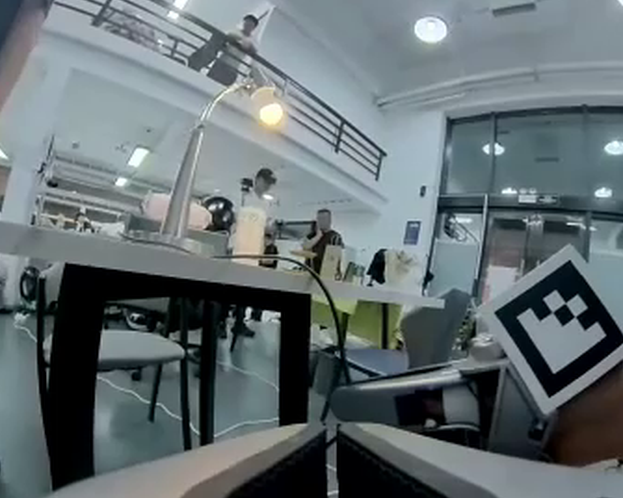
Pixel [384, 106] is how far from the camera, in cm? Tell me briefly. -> Relative to the camera, pixel [384, 106] sits at a depth of 569.6 cm.
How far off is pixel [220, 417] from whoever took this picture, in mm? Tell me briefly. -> Along the camera's viewing axis, pixel [220, 417] is 1191 mm out.
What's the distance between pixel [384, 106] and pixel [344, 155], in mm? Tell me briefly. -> distance from pixel [384, 106] to pixel [344, 155] is roughly 1736 mm
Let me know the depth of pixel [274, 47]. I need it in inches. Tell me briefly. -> The estimated depth of pixel [274, 47] from the camera is 157.6 in.
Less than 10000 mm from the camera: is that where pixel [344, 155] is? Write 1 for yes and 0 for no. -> 1
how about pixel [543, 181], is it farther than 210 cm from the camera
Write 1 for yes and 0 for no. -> 1
